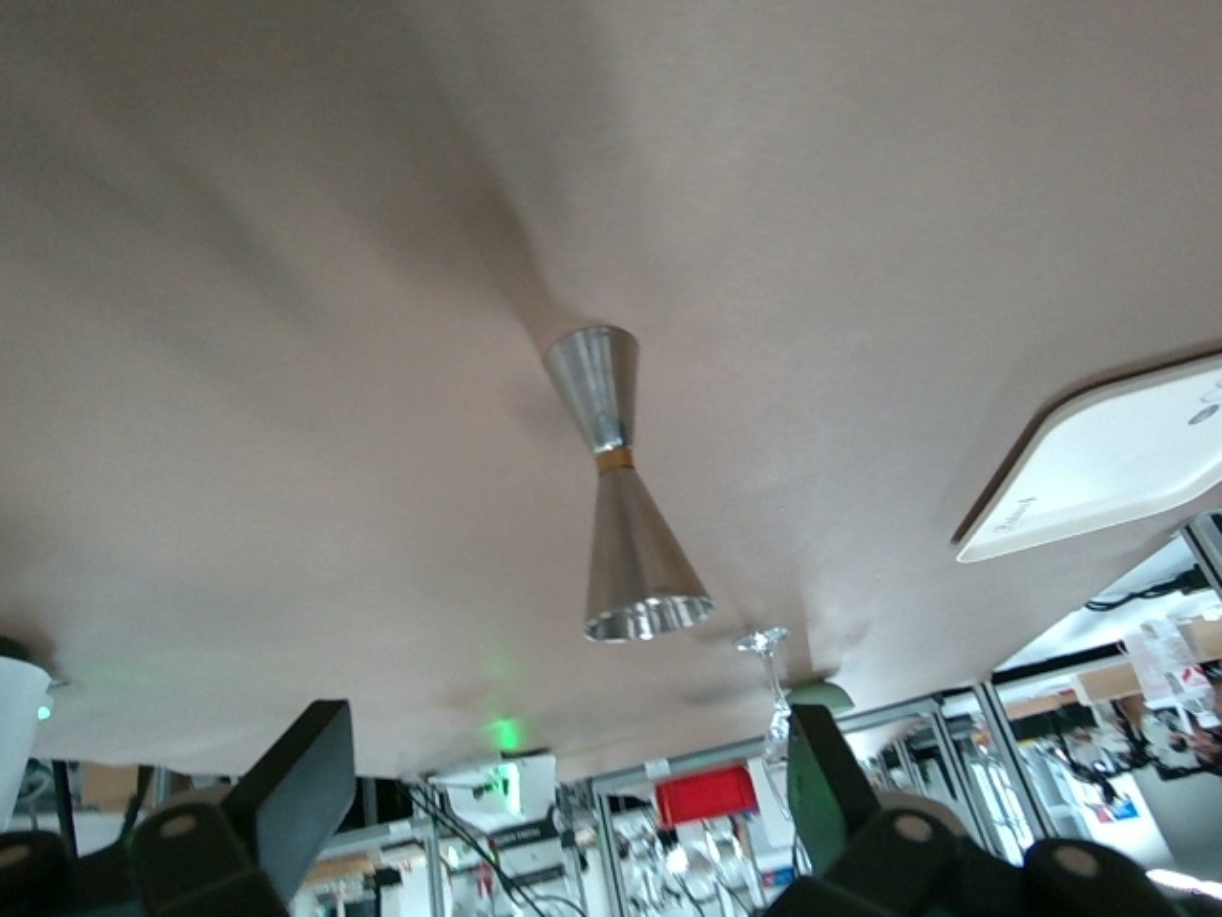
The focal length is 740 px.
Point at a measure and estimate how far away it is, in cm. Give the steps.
Position in the image: (615, 505)
Edges: (566, 337), (655, 637)
Apparent size = sqrt((655 - 566)**2 + (637 - 337)**2) = 313 px
Physical size ~ 12.2 cm
Depth = focal length * physical size / apparent size = 740 * 12.2 / 313 = 28.8 cm
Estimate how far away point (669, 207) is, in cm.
24.6
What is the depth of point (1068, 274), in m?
0.327
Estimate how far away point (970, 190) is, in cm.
26.7
